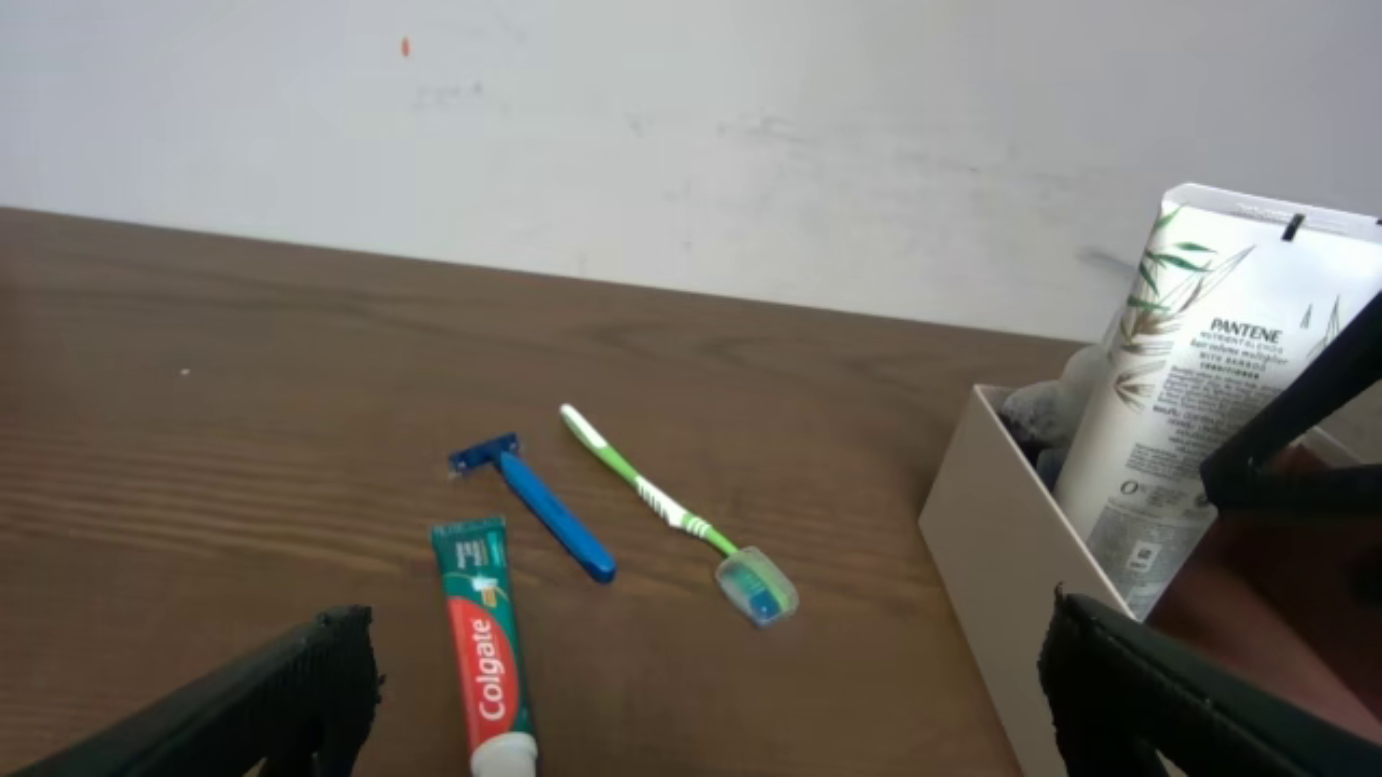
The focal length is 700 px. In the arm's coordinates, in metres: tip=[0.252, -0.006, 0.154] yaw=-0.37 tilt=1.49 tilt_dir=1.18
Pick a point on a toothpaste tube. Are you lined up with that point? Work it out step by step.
Toothpaste tube: at (467, 542)
Going straight down, the gripper lands: below the image
Offset right in the image ≈ -0.077 m
Offset up in the image ≈ 0.175 m
Image right, in the arm's axes = (cos(yaw), sin(yaw)) = (cos(-0.37), sin(-0.37)) = (0.932, -0.362)
Image up, in the arm's axes = (-sin(yaw), cos(yaw)) = (0.362, 0.932)
Move = offset right · image right + offset up · image up = -0.077 · (0.932, -0.362) + 0.175 · (0.362, 0.932) = (-0.008, 0.191) m
Target = tip + move = (0.252, -0.006) + (-0.008, 0.191) = (0.244, 0.185) m
Distance to move = √((-0.008)² + 0.191²) = 0.191 m
Lined up (within 0.02 m)? 0.191 ≥ 0.02, so no
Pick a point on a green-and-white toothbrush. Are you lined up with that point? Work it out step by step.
Green-and-white toothbrush: at (750, 579)
Going straight down, the gripper lands: below the image
Offset right in the image ≈ 0.052 m
Offset up in the image ≈ 0.167 m
Image right, in the arm's axes = (cos(yaw), sin(yaw)) = (cos(-0.37), sin(-0.37)) = (0.932, -0.362)
Image up, in the arm's axes = (-sin(yaw), cos(yaw)) = (0.362, 0.932)
Move = offset right · image right + offset up · image up = 0.052 · (0.932, -0.362) + 0.167 · (0.362, 0.932) = (0.109, 0.137) m
Target = tip + move = (0.252, -0.006) + (0.109, 0.137) = (0.361, 0.131) m
Distance to move = √(0.109² + 0.137²) = 0.175 m
Lined up (within 0.02 m)? 0.175 ≥ 0.02, so no
